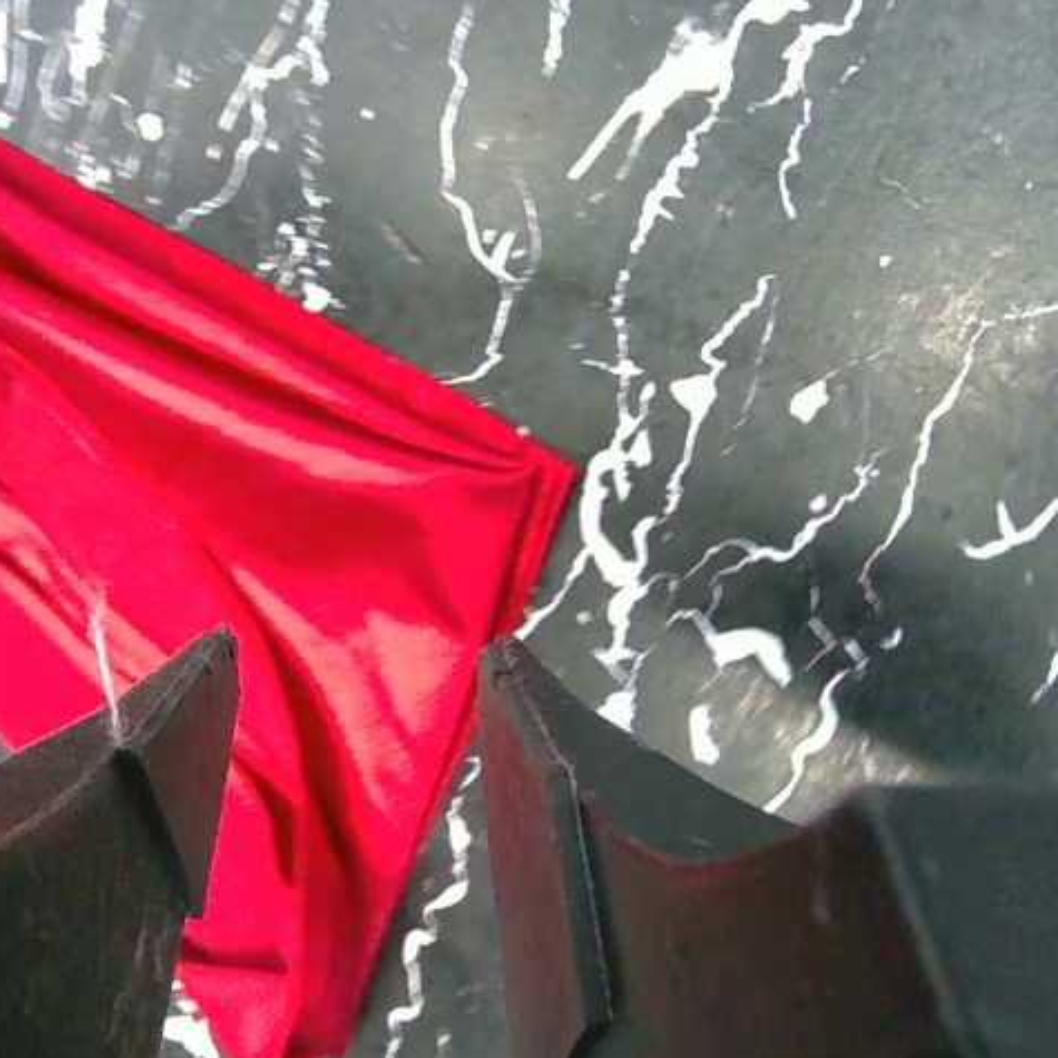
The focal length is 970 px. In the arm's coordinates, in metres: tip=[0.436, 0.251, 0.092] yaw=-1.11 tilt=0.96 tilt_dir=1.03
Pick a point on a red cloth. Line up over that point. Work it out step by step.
Red cloth: pixel (185, 471)
Spot straight below the gripper: (564, 595)
Offset right in the image ≈ -0.104 m
Offset up in the image ≈ 0.025 m
Image right, in the arm's axes = (cos(yaw), sin(yaw)) = (cos(-1.11), sin(-1.11)) = (0.445, -0.896)
Image up, in the arm's axes = (-sin(yaw), cos(yaw)) = (0.896, 0.445)
Move = offset right × image right + offset up × image up = -0.104 × (0.445, -0.896) + 0.025 × (0.896, 0.445) = (-0.024, 0.104) m
Target = tip + move = (0.436, 0.251) + (-0.024, 0.104) = (0.412, 0.355) m
Distance to move = √((-0.024)² + 0.104²) = 0.107 m
Lined up already (within 0.02 m)? 0.107 ≥ 0.02, so no
